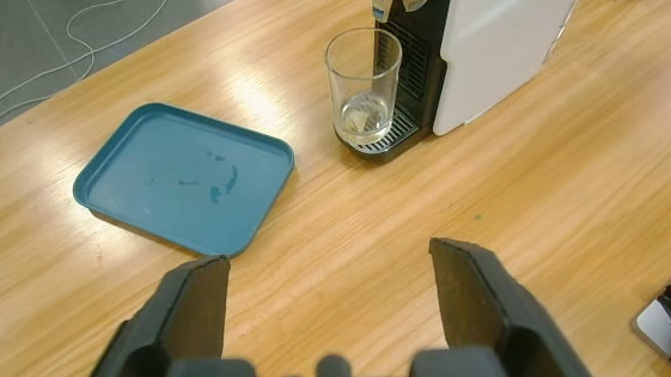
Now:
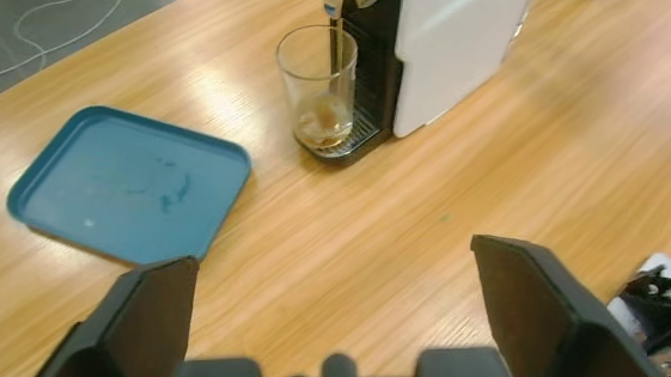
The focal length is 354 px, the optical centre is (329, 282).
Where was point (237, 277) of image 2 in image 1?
[279, 264]
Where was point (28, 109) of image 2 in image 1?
[91, 104]
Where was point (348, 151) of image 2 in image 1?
[387, 148]
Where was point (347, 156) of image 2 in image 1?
[386, 153]
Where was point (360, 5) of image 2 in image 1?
[407, 8]
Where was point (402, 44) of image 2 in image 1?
[447, 46]
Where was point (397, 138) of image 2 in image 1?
[436, 136]
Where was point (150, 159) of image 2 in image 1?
[201, 153]
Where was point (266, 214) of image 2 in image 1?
[307, 207]
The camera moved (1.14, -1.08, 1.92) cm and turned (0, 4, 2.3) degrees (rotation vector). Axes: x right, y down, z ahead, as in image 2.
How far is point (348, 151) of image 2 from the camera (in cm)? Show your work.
Same point in image 1: (387, 148)
Lens distortion: small
With the camera's turn undone = (387, 148) rotated by (0, -4, -2.3) degrees = (357, 147)
Parallax in x = 357 − 348 = 9 px, too small to triangulate
Depth ≈ 38.2 cm
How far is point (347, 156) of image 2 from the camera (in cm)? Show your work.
Same point in image 1: (386, 153)
Lens distortion: small
With the camera's turn undone = (386, 153) rotated by (0, -4, -2.3) degrees = (356, 152)
Parallax in x = 356 − 347 = 9 px, too small to triangulate
Depth ≈ 38.5 cm
